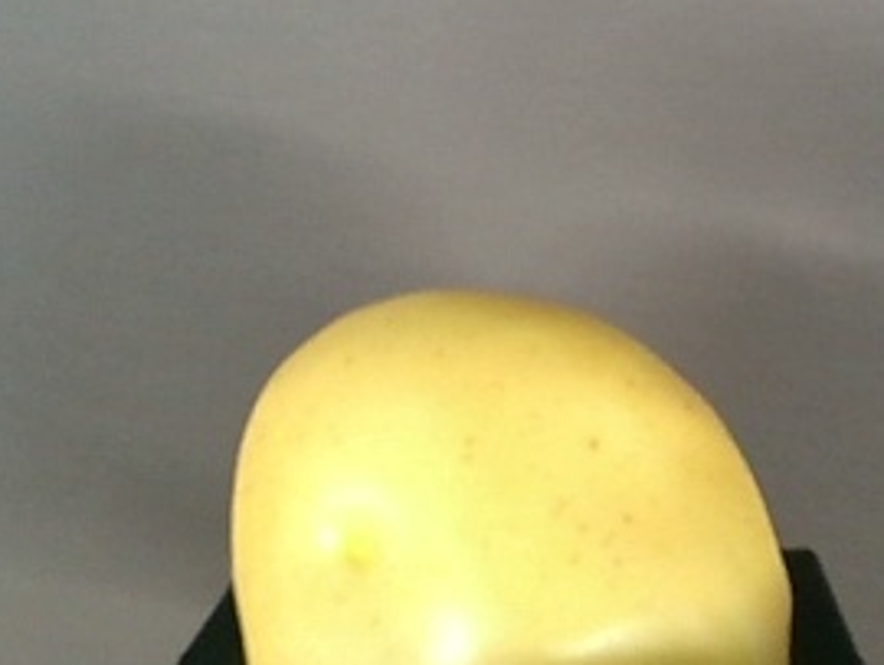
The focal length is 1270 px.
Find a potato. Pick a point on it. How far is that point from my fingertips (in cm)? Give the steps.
Where the fingertips would meet: pixel (539, 664), depth: about 16.4 cm
Potato: pixel (512, 581), depth: about 11.8 cm
Ahead = object depth - fingertip depth = 11.8 - 16.4 = -4.6 cm
Right of the fingertips: about 0.0 cm
Down from the fingertips: about -2.5 cm
Distance = sqrt(ahead^2 + right^2 + down^2) = sqrt((-4.6)^2 + 0.0^2 + (-2.5)^2) = 5.2 cm
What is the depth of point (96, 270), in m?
0.23
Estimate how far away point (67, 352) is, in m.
0.23
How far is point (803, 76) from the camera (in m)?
0.21
